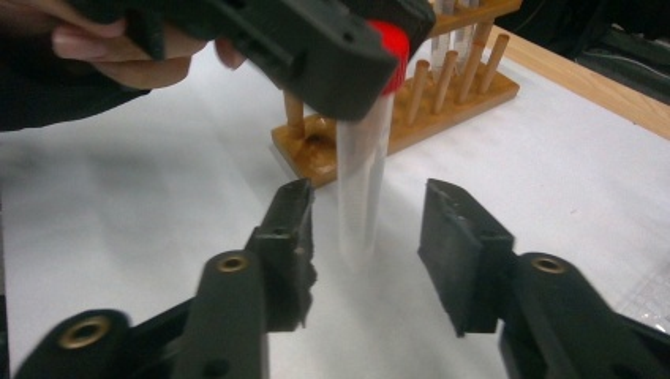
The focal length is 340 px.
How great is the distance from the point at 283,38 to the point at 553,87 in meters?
0.38

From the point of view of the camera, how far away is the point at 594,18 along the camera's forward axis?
1253 millimetres

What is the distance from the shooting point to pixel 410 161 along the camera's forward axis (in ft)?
0.95

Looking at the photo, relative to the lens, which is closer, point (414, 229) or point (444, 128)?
point (414, 229)

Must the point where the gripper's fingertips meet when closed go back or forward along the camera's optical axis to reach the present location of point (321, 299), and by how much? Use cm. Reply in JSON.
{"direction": "forward", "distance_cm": 10.2}

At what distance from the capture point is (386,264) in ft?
0.75

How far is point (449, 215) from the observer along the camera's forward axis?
8.5 cm

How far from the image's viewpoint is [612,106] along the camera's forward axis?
37.3 centimetres

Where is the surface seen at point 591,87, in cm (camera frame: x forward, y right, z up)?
(39.7, 30.0, 11.8)

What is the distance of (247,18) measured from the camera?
2.94 inches

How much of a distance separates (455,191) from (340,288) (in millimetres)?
142

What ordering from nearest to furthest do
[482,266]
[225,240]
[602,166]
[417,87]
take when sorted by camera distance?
[482,266] < [225,240] < [417,87] < [602,166]

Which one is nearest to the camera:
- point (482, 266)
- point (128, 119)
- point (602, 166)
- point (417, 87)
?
point (482, 266)

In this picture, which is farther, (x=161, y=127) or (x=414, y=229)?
(x=161, y=127)

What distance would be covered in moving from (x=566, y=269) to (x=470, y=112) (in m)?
0.28

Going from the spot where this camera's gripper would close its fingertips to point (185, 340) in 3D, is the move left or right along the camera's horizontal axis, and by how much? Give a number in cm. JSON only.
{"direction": "left", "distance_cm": 3.2}

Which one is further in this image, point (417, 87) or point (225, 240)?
point (417, 87)

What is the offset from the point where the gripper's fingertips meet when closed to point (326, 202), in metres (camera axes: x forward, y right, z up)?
(0.150, -0.015, -0.004)

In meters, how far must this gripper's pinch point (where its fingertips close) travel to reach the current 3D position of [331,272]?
0.12

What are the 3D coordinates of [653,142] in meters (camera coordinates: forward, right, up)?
(0.305, 0.285, 0.041)

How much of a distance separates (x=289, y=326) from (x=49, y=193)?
282mm

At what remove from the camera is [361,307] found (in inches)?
8.29

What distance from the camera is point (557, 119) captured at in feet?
1.07

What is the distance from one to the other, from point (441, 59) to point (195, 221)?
25.7 cm

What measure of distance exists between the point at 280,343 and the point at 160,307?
0.08 metres

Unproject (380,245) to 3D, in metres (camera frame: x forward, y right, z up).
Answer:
(0.239, 0.032, -0.039)

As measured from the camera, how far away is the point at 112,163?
288 millimetres
